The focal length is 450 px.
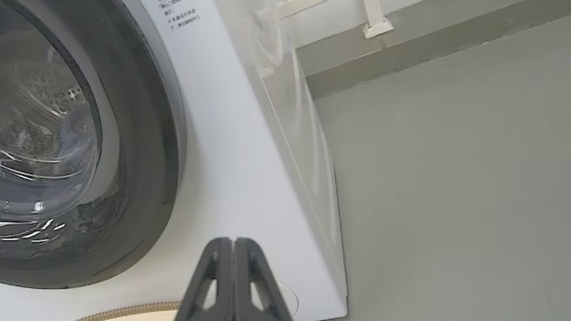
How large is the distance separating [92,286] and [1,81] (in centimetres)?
29.4

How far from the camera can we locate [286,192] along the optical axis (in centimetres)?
47.6

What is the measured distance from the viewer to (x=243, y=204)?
48.7 cm

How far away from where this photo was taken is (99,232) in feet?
1.518

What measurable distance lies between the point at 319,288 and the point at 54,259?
12.61 inches

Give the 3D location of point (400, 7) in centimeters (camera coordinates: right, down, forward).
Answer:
(31.2, -41.7, 128.9)

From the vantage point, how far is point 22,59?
1.361ft

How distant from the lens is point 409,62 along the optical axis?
116.3 centimetres

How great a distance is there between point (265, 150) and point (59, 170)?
0.799 feet

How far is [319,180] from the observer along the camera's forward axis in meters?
0.636

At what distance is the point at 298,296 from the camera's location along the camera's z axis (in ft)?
1.827

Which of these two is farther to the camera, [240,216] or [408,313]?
[408,313]

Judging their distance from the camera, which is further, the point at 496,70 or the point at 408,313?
the point at 496,70

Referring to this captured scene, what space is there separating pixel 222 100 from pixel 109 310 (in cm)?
36.9

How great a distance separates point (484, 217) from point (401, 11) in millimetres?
794

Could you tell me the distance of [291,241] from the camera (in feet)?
1.678

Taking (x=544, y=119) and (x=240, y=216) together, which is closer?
(x=240, y=216)

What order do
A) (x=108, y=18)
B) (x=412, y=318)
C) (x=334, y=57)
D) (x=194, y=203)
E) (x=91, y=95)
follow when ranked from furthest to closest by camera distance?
(x=334, y=57) > (x=412, y=318) > (x=194, y=203) > (x=91, y=95) > (x=108, y=18)

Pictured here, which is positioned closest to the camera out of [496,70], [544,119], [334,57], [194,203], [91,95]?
[91,95]

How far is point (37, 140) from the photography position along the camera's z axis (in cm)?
47.2

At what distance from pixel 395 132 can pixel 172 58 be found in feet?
2.045

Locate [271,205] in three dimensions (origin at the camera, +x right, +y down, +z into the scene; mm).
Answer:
(-15, 50, 486)

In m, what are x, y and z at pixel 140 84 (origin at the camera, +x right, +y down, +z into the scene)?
(-0.122, -0.065, 0.370)
